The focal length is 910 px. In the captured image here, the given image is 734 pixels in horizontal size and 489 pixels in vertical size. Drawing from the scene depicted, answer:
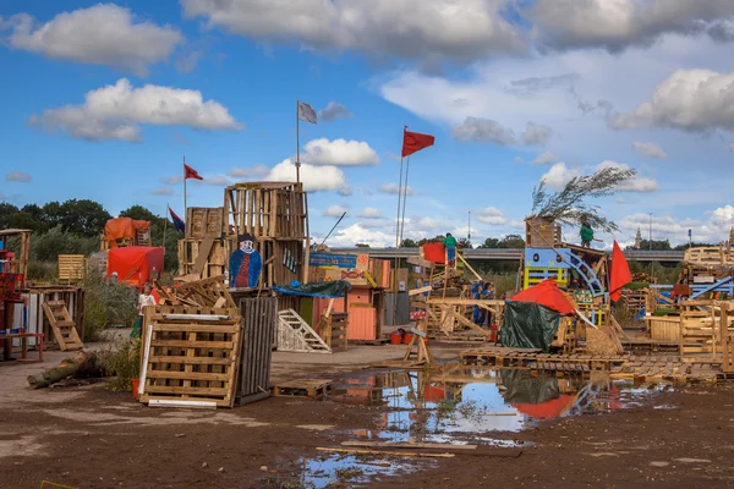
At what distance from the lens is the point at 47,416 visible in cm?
1342

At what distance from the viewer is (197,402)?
14.5m

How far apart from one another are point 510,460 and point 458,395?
6.65 metres

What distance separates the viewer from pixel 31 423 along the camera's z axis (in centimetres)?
1272

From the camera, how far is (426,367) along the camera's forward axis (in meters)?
22.6

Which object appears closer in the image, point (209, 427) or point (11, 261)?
point (209, 427)

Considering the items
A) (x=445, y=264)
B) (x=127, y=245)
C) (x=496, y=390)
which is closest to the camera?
(x=496, y=390)

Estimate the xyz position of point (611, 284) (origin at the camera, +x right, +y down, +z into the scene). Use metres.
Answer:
(8.29, 1.35, 30.91)

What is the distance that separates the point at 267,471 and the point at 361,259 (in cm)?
2267

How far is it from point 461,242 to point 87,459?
4996cm

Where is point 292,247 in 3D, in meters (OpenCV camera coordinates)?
(-2.51, 0.10, 30.89)

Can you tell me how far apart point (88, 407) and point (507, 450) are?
6993 millimetres

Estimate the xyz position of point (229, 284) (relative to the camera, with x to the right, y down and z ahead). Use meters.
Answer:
(-3.81, 1.10, 25.17)

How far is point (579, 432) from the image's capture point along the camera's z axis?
41.7ft

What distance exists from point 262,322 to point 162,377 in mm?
2047

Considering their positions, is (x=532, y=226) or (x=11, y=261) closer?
(x=11, y=261)

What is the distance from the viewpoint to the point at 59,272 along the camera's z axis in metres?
47.2

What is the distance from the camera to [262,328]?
16.0 m

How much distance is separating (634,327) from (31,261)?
33398mm

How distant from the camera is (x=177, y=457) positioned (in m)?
10.4

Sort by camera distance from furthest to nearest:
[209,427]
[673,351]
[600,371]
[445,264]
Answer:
[445,264] > [673,351] > [600,371] > [209,427]

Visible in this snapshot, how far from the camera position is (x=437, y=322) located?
123 ft

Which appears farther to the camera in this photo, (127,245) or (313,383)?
(127,245)
